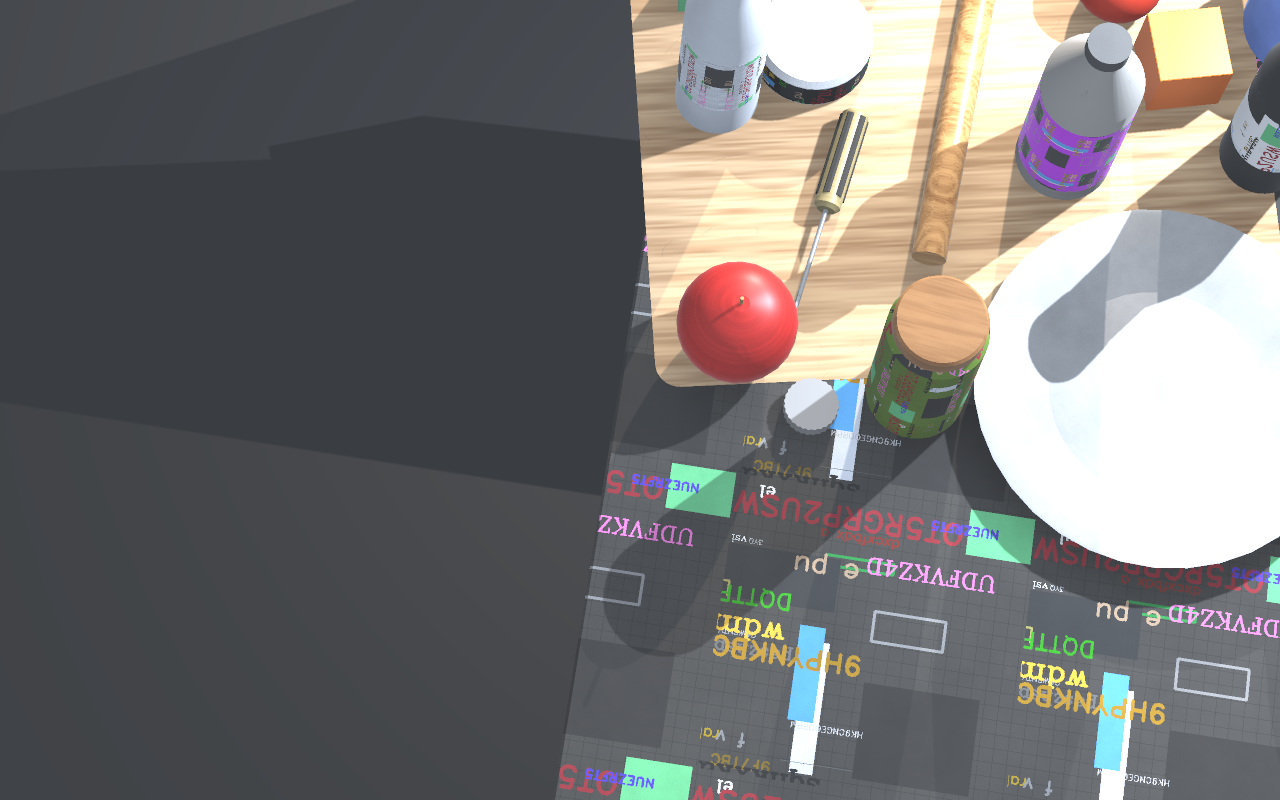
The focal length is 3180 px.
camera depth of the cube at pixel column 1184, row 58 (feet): 7.4
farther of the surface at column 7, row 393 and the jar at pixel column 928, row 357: surface at column 7, row 393
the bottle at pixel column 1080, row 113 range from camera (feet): 7.0
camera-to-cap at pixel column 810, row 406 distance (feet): 7.2
